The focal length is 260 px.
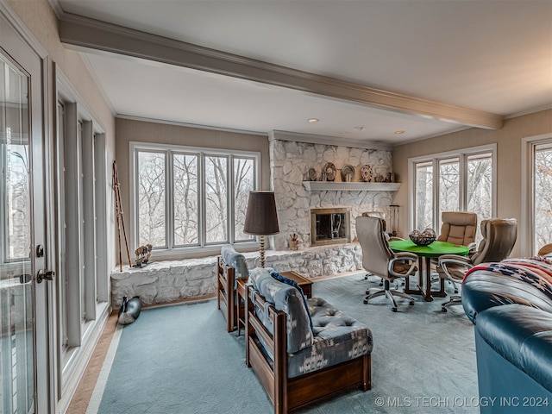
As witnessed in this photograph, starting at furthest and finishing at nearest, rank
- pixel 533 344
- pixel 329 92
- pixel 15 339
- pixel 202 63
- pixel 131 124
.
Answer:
pixel 131 124
pixel 329 92
pixel 202 63
pixel 15 339
pixel 533 344

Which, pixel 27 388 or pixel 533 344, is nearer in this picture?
pixel 533 344

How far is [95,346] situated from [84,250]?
907 mm

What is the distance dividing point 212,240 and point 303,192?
1.81 meters

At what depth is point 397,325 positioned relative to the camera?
9.50 feet

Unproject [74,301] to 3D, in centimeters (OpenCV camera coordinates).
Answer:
(-163, 77, 215)

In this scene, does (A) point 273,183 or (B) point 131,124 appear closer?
(B) point 131,124

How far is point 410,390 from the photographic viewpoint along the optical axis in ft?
6.24

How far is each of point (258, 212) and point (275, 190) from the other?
67.5 inches

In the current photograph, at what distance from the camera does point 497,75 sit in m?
2.62

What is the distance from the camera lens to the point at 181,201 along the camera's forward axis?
4.17m

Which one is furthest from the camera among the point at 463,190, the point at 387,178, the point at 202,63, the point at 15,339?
the point at 387,178

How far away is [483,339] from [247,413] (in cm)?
144

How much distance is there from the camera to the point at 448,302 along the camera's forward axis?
330 cm

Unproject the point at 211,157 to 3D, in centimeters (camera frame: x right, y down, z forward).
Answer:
(-106, -82, 436)

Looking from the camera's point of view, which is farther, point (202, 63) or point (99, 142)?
point (99, 142)

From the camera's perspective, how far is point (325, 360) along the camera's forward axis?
5.65ft

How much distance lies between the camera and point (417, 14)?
1743 millimetres

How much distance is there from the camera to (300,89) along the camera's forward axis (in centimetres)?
251

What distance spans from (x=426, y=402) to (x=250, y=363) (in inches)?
50.4

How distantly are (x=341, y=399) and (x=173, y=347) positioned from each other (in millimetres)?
1574

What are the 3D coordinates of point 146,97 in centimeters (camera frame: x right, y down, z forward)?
(-149, -126, 303)

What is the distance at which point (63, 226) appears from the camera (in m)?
2.07
